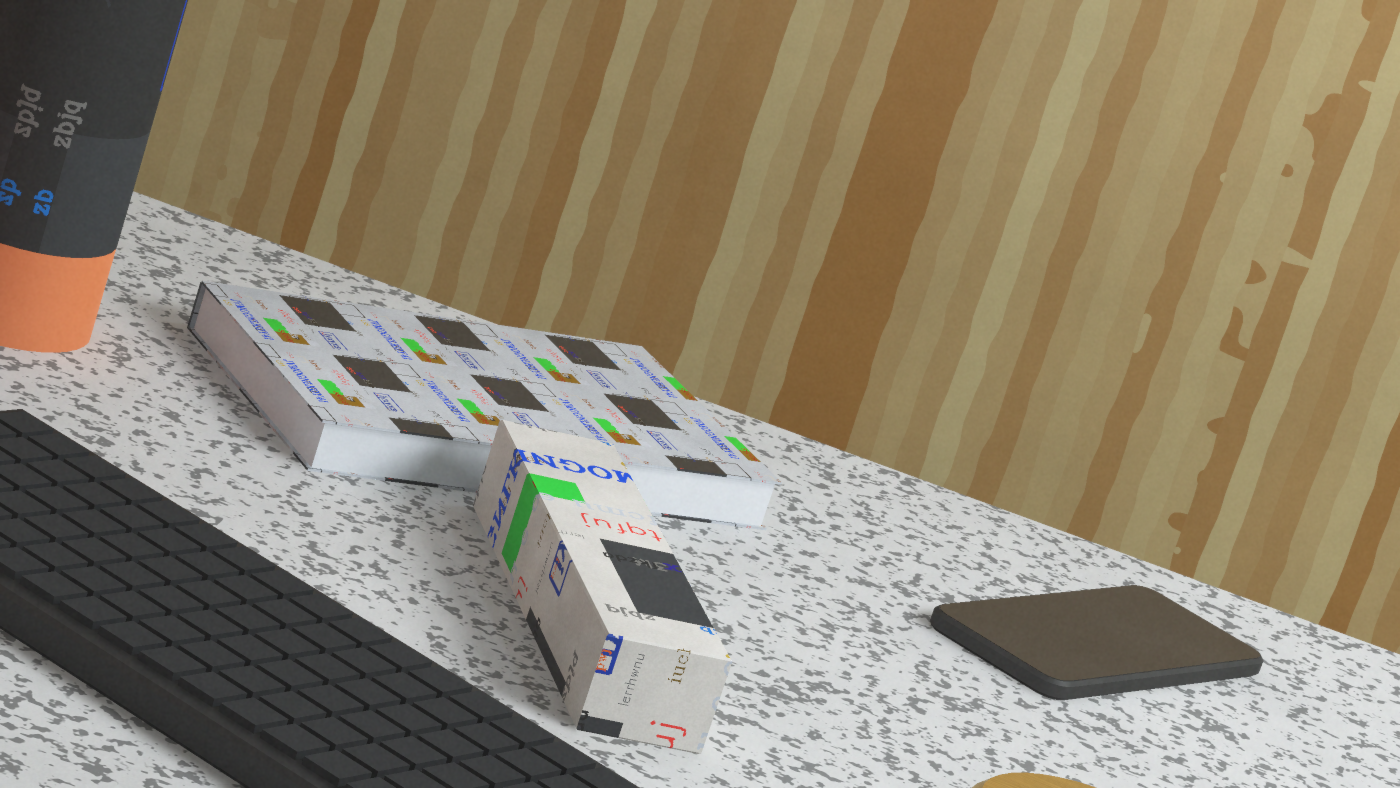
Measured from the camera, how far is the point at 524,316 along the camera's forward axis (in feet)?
8.12

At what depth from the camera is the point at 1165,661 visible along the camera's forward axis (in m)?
1.95

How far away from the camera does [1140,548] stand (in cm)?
244.1

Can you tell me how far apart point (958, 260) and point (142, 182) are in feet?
1.37

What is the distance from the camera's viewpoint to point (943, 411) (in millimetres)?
2444

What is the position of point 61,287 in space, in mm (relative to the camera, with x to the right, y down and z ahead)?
(-246, -41, 1904)

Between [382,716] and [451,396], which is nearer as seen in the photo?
[382,716]

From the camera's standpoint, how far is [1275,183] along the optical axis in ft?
7.82

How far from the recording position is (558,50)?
2.44 metres

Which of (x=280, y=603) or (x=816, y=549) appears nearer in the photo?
(x=280, y=603)

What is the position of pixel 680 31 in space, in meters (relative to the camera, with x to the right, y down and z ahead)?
(-0.010, -0.178, 2.423)

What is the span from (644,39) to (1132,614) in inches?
21.41

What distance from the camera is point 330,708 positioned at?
1620mm

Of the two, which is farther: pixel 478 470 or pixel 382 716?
pixel 478 470

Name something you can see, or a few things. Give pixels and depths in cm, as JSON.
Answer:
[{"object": "phone", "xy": [1096, 641], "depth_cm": 195.1}]

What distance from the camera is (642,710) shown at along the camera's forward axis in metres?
1.72

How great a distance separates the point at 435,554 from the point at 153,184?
2.305 ft

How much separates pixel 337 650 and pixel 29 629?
10.8 centimetres
